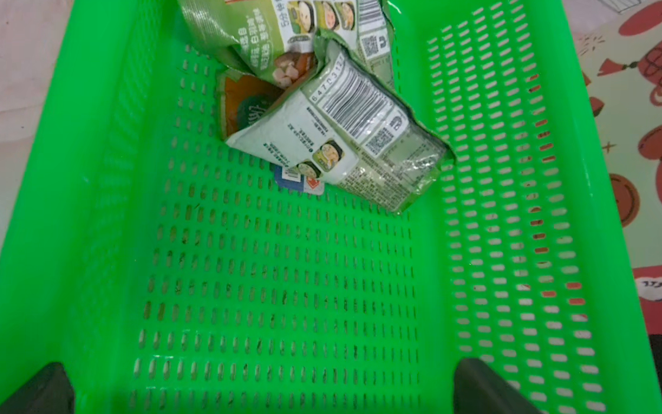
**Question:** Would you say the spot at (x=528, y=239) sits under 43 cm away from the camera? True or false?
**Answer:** True

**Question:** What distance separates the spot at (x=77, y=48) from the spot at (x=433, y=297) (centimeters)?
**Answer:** 24 cm

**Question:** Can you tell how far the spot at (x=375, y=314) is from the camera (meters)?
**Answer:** 0.26 m

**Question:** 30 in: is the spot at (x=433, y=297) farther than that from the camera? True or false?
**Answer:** False

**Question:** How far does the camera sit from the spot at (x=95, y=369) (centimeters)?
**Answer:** 16 cm

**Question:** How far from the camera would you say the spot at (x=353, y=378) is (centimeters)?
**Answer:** 24 cm

